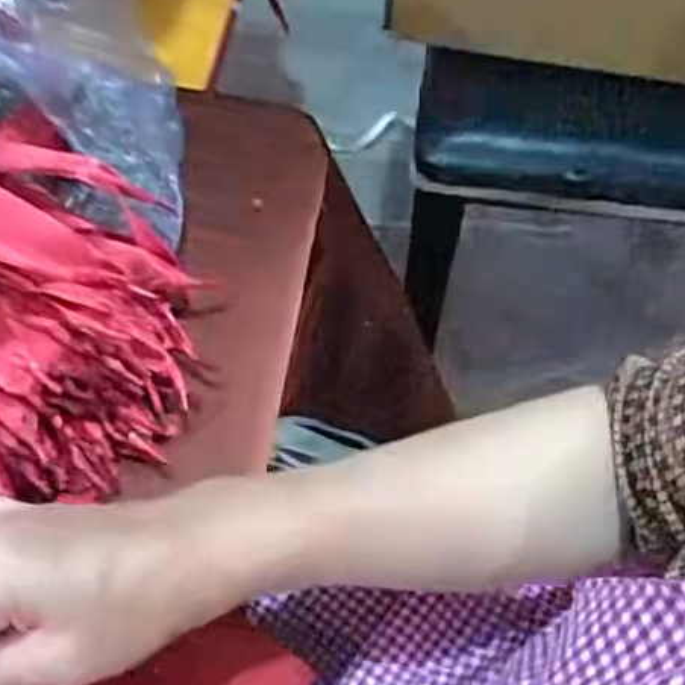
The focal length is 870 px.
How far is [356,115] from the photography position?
1250 mm

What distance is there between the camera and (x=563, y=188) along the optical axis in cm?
65.5

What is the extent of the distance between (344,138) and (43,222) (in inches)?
33.76

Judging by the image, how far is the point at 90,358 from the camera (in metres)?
0.400

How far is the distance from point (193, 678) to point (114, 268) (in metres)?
0.209

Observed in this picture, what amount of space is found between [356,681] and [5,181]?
0.306 metres

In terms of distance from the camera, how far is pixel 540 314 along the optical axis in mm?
1086

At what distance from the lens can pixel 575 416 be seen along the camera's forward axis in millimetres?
382

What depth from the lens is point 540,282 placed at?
3.450 feet

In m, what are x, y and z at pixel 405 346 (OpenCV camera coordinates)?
(0.049, 0.005, 0.692)

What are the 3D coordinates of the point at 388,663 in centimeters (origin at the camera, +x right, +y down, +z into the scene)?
(2.3, 15.5, 40.3)

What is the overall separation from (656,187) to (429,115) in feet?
0.558

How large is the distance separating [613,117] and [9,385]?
0.458 metres

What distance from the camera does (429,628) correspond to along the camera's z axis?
1.355ft

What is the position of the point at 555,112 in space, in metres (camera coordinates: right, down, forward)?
(0.149, -0.157, 0.648)

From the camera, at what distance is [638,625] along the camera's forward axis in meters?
0.254

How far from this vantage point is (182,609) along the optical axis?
0.968 feet

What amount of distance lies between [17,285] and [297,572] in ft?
0.651
